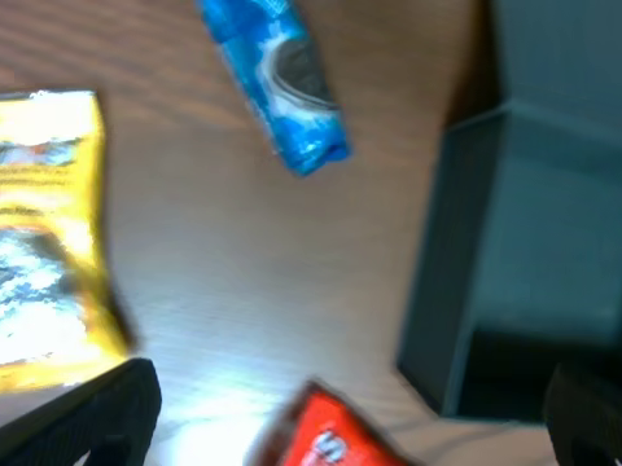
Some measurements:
To push the yellow seed packet at pixel 27,335 toward the gripper, which side of it should your hand go on, right or left, as seen from the camera?
left

If the box drawn around the blue packet at pixel 258,31 is expanded until it covers the yellow seed packet at pixel 27,335 too, which vertical edge of the box stays where it was, the right or left one?
right

From the camera's view, to sweep the blue packet at pixel 258,31 away from the gripper, do you sweep to the right?
no

If you crop this photo from the top edge downward, is the yellow seed packet at pixel 27,335 the last of the two to be cut away, compared with the blue packet at pixel 258,31?
yes

